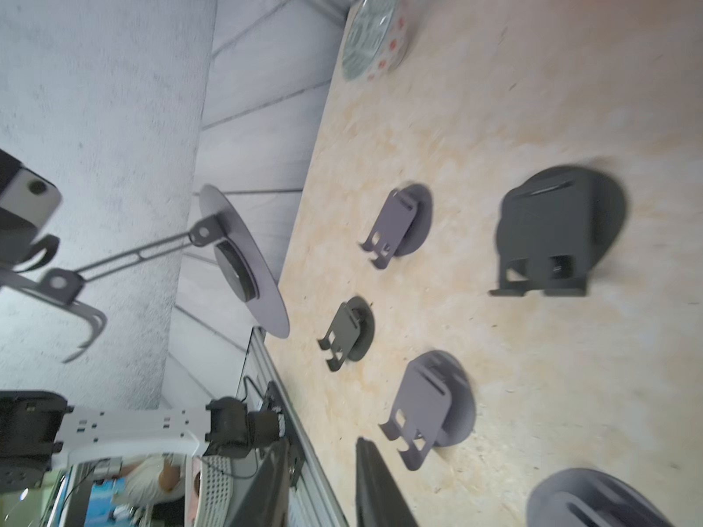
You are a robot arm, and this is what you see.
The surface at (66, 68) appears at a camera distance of 46.4 cm.
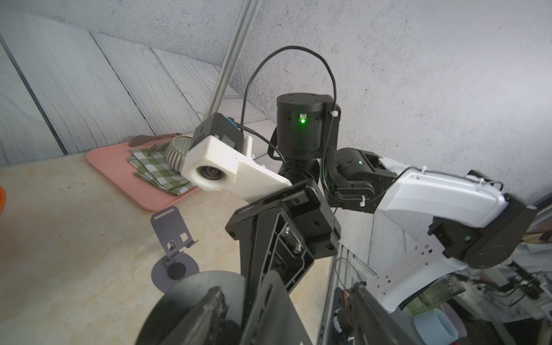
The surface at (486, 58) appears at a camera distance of 47.4 cm.
